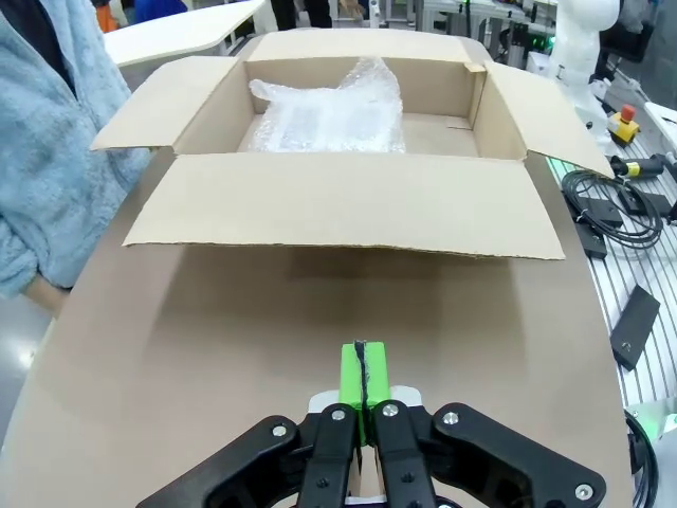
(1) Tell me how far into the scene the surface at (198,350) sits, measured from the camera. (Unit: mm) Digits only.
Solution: 333
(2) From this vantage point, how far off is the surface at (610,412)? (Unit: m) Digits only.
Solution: 0.266
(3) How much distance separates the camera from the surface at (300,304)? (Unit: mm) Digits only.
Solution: 361
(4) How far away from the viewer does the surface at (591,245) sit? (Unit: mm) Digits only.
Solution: 557
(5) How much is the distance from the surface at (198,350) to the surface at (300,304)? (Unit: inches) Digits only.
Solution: 4.2
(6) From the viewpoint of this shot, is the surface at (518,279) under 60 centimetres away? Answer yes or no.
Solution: yes
